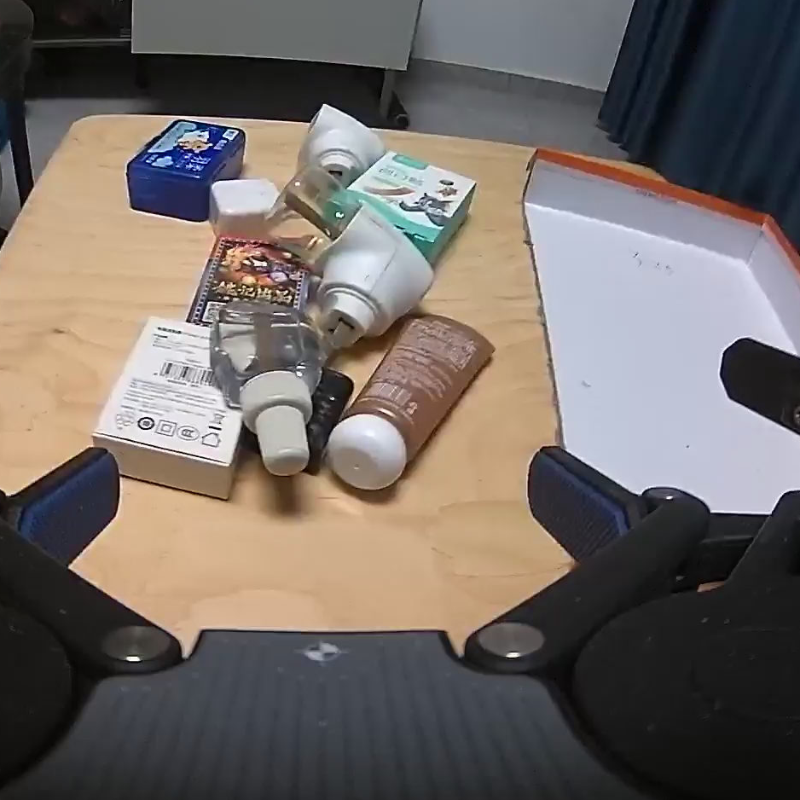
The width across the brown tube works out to 3.7 centimeters.
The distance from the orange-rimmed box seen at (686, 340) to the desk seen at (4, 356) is 41.1 centimeters.
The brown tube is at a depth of 27.0 centimeters.
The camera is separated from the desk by 29.5 centimeters.
